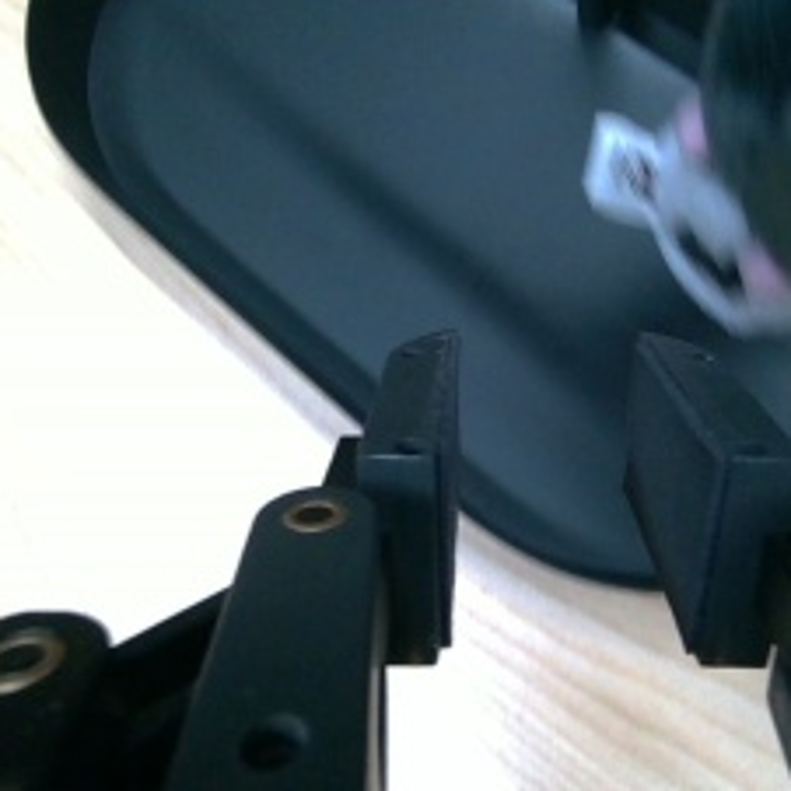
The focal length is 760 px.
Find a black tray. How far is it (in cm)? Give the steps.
Location: (327, 106)
Opposite edges: (322, 388), (656, 15)
Span in pixels = sqrt((656 - 322)^2 + (388 - 15)^2) = 501 px
Physical span: about 15.3 cm
Distance = focal length * physical span / span in pixels = 760 * 15.3 / 501 = 23.2 cm
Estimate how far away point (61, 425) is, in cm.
23.9
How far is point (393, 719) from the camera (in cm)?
20.8
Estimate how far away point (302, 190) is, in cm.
24.1
